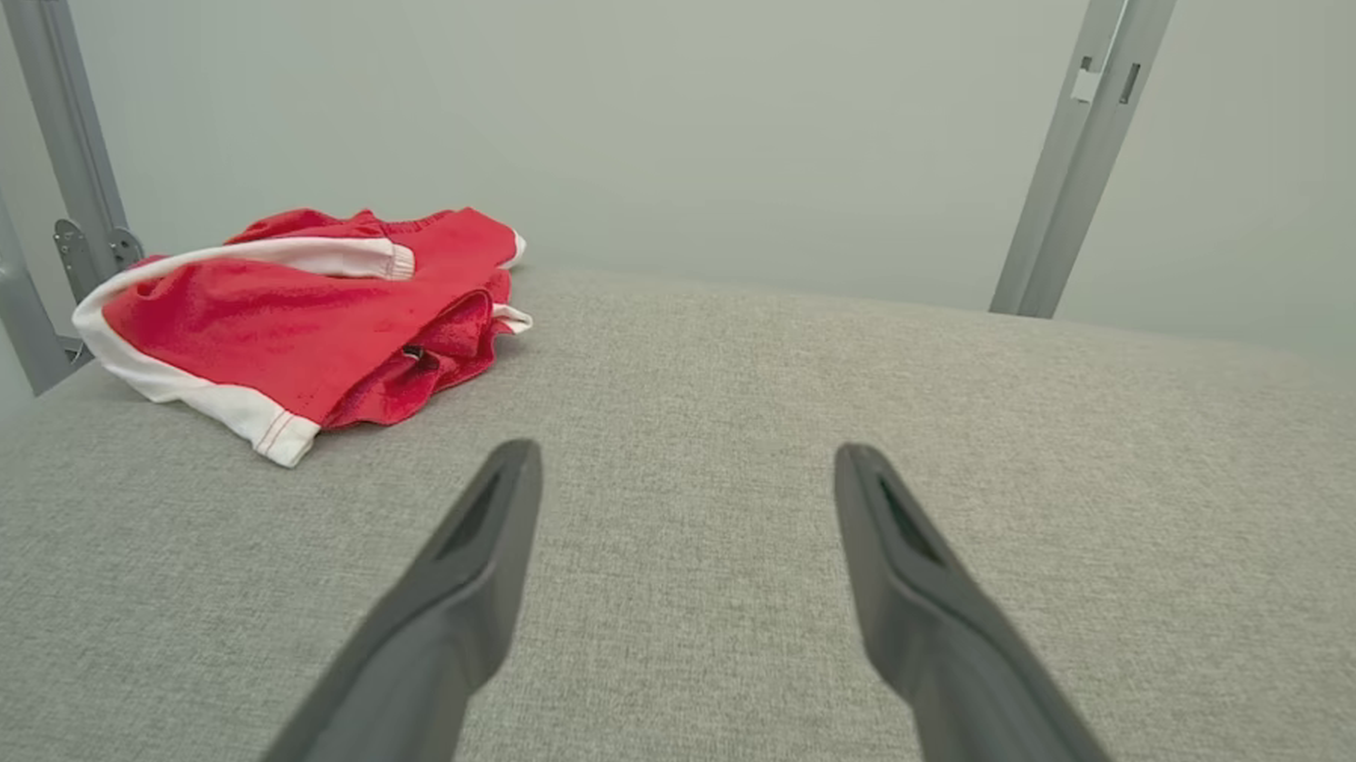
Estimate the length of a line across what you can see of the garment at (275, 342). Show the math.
Real span ≈ 21.9 cm
Opposite edges: (139, 391), (515, 258)
Apparent span = √((515 − 139)² + (391 − 258)²) = 399 px
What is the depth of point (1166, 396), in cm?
38.1
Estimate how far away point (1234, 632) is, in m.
0.244
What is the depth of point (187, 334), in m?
0.332
